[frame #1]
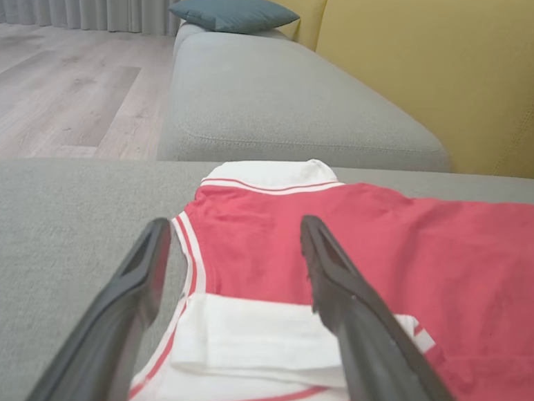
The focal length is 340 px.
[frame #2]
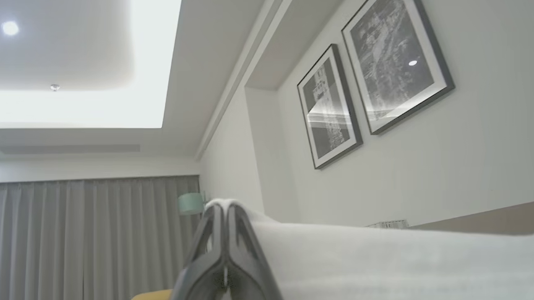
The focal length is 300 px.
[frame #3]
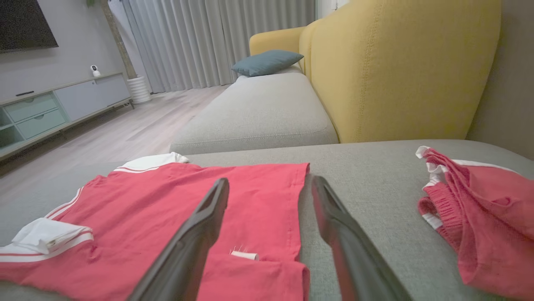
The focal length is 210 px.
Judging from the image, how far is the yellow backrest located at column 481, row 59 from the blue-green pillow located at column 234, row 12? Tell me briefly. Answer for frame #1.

~115.3 centimeters

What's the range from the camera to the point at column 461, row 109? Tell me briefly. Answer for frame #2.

Roughly 120.4 centimeters.

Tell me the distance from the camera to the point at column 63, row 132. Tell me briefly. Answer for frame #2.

Approximately 299.6 centimeters.

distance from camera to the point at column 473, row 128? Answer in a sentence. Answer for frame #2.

The point at column 473, row 128 sits about 116.5 centimeters away.

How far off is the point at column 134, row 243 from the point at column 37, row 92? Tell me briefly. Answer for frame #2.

~194.6 centimeters

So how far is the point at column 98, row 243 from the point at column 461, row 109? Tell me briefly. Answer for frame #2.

Roughly 357.0 centimeters in a straight line.

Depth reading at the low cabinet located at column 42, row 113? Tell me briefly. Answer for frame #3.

Approximately 174.7 centimeters.

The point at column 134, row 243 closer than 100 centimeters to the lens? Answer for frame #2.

no

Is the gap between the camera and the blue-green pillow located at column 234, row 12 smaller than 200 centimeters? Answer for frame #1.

yes

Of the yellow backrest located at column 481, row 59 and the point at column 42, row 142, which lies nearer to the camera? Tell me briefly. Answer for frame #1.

the yellow backrest located at column 481, row 59

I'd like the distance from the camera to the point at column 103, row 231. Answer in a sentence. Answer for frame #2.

The point at column 103, row 231 sits about 330.3 centimeters away.

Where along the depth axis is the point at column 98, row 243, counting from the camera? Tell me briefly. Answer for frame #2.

Looks like 321.9 centimeters.

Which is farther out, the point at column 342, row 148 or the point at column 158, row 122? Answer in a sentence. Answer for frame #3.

It's the point at column 158, row 122.

